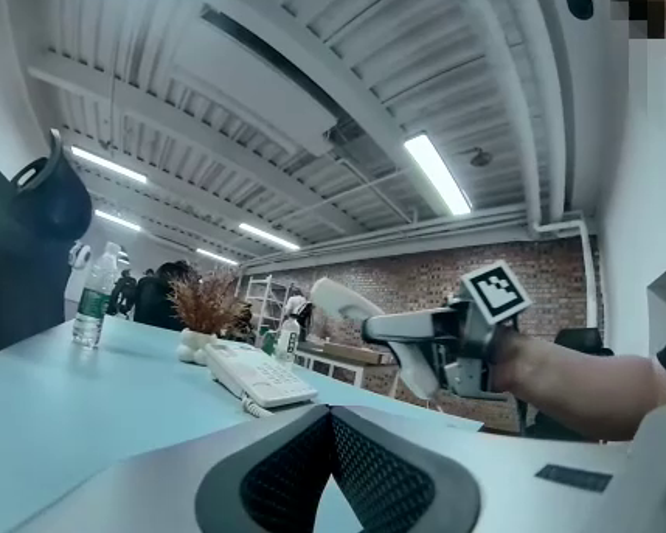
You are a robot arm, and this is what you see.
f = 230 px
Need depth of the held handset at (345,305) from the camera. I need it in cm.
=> About 28.5 cm.
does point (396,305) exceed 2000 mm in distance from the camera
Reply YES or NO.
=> YES.
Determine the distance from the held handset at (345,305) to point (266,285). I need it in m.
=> About 4.795 m.
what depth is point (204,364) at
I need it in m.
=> About 0.481 m.
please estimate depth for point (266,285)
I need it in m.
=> About 4.850 m.
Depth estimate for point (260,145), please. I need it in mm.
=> About 2651 mm.
